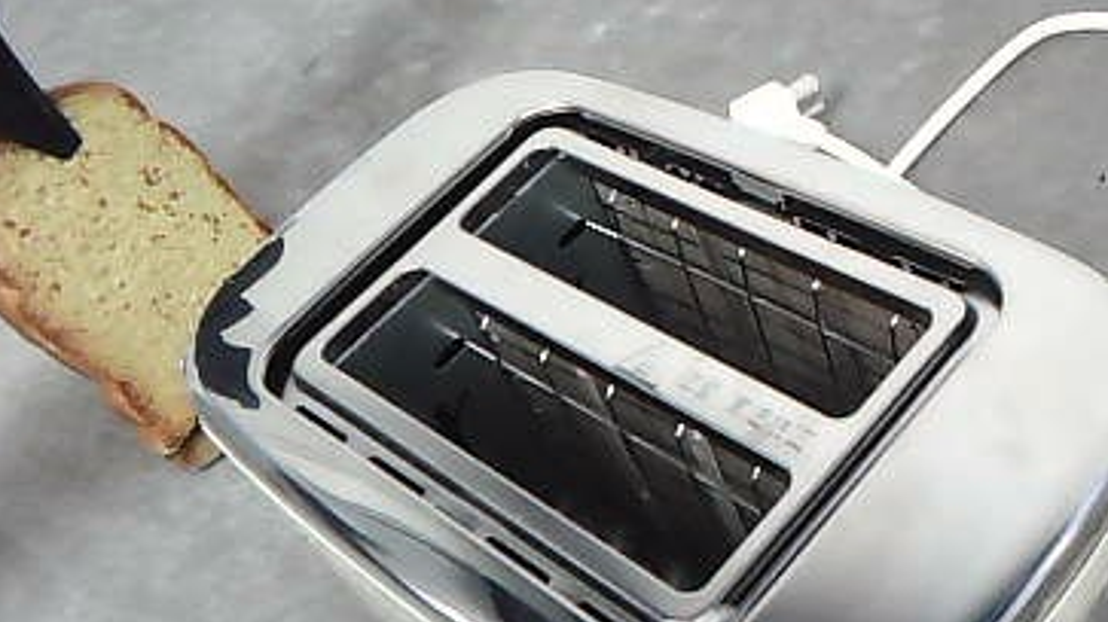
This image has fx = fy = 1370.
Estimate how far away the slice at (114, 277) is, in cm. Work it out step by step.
Actual size ≈ 9.9 cm
Opposite edges: (48, 353), (209, 169)
Apparent size = sqrt((209 - 48)^2 + (353 - 169)^2) = 244 px
Distance from the camera = focal length * actual size / apparent size = 1370 * 9.9 / 244 = 55.6 cm
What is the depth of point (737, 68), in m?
0.69
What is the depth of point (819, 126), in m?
0.64
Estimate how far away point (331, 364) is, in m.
0.36
